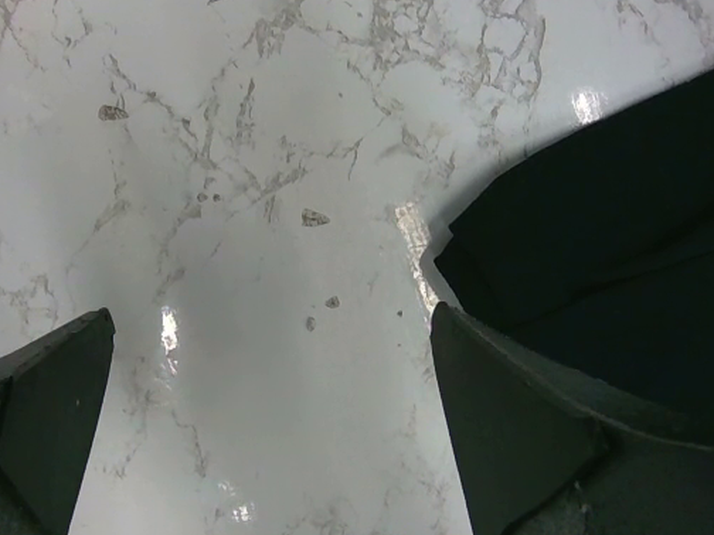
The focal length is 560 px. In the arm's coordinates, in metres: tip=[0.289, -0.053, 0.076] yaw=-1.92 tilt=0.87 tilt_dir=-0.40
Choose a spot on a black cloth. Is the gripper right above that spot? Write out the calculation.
Black cloth: at (587, 251)
Going straight down, the gripper lands at: (262, 299)
Gap right in the image ≈ 0.130 m
Gap up in the image ≈ 0.017 m
Image right, in the arm's axes = (cos(yaw), sin(yaw)) = (cos(-1.92), sin(-1.92)) = (-0.342, -0.940)
Image up, in the arm's axes = (-sin(yaw), cos(yaw)) = (0.940, -0.342)
Move = gap right · image right + gap up · image up = 0.130 · (-0.342, -0.940) + 0.017 · (0.940, -0.342) = (-0.028, -0.128) m
Goal = tip + move = (0.289, -0.053) + (-0.028, -0.128) = (0.261, -0.181) m
Length of the move = √((-0.028)² + (-0.128)²) = 0.131 m
Lined up (within 0.02 m)? 0.131 ≥ 0.02, so no
